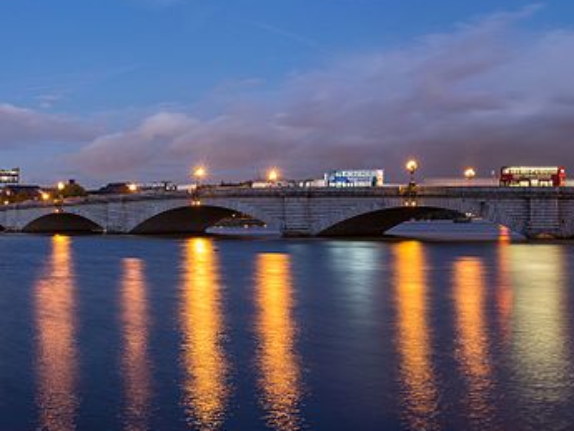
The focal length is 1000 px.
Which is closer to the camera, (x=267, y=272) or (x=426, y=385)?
(x=426, y=385)

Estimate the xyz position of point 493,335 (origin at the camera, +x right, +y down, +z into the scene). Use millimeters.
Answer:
(4989, 2908, 23948)

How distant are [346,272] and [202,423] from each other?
33.8 m

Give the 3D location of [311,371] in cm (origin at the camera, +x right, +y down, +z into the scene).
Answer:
(48, 298, 1919)

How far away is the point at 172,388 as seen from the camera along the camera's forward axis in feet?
58.4

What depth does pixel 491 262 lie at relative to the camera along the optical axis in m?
55.5

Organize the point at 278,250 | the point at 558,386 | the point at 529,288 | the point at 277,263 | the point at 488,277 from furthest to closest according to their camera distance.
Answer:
1. the point at 278,250
2. the point at 277,263
3. the point at 488,277
4. the point at 529,288
5. the point at 558,386

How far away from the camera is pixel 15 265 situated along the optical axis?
59.2m

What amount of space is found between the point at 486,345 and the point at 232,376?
647 centimetres

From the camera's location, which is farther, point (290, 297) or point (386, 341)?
point (290, 297)

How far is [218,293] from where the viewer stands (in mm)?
37416

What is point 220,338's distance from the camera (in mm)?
24444

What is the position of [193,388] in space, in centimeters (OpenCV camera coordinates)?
(-161, 302, 1777)

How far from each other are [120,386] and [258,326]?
8.88 m

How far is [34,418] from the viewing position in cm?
1559

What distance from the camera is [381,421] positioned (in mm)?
14805

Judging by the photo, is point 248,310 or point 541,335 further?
point 248,310

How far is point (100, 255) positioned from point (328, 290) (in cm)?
3472

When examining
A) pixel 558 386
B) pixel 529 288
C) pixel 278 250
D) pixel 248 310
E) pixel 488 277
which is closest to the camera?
pixel 558 386

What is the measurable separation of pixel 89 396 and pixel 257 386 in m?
2.82

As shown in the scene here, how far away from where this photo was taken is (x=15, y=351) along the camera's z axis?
22.8 meters

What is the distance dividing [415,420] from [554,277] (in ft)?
96.2

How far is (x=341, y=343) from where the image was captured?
2314cm
